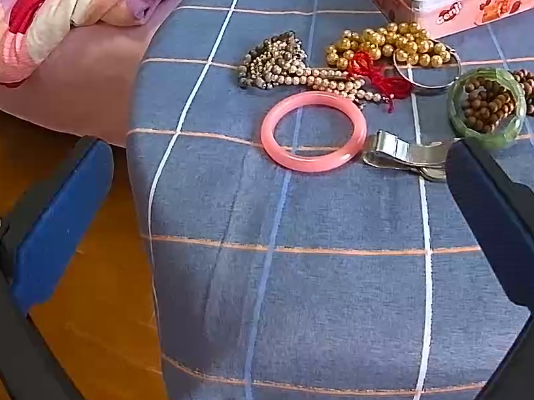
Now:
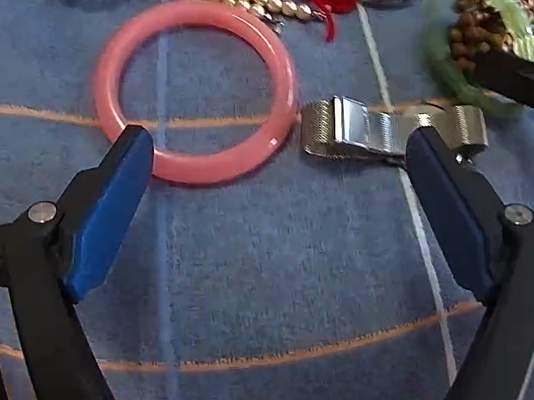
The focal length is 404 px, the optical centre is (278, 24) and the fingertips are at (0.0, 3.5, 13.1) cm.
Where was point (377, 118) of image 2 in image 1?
[405, 145]
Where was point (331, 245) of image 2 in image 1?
[370, 206]
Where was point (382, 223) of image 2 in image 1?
[401, 199]
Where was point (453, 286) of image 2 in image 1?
[439, 238]
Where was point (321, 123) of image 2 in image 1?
[371, 144]
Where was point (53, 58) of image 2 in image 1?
[239, 117]
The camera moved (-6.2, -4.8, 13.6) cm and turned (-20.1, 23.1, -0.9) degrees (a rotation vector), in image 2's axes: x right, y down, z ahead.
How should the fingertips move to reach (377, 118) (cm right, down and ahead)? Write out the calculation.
In image 1: (405, 145)
Lens distortion: significant, but it mostly cancels in the depth
With the camera's turn undone = (405, 145) rotated by (20.1, -23.1, 0.9) degrees = (234, -3)
Parallax in x = 234 − 377 = -143 px
Pixels from centre = 234 − 278 = -44 px
Depth = (focal length × move right − pixels from centre × move ahead) ÷ parallax = (404 × (-6.2) − (-44) × 13.6) ÷ (-143) = (-2504.8 − (-598.4)) ÷ (-143) = -1906.4 ÷ (-143) = 13.3 cm
Right of the camera ≈ 3.4 cm
Down from the camera ≈ 3.2 cm
Offset = (right, down, depth) − fingertips = (3.4, 3.2, 13.3) − (0.0, 3.5, 13.1) = (3.4, -0.3, 0.2) cm
Between the fingers? maybe
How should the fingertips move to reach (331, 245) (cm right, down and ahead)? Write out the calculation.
In image 1: (370, 206)
Lens distortion: significant, but it mostly cancels in the depth
With the camera's turn undone = (370, 206) rotated by (20.1, -23.1, 0.9) degrees = (201, 51)
Parallax in y = 51 − 245 = -194 px
Pixels from centre = 51 − 24 = 27 px
Depth = (focal length × move down − pixels from centre × move ahead) ÷ parallax = (404 × (-4.8) − 27 × 13.6) ÷ (-194) = (-1939.2 − 367.2) ÷ (-194) = -2306.4 ÷ (-194) = 11.9 cm
Right of the camera ≈ 1.8 cm
Down from the camera ≈ 7.3 cm
Offset = (right, down, depth) − fingertips = (1.8, 7.3, 11.9) − (0.0, 3.5, 13.1) = (1.8, 3.8, -1.2) cm
Between the fingers? no
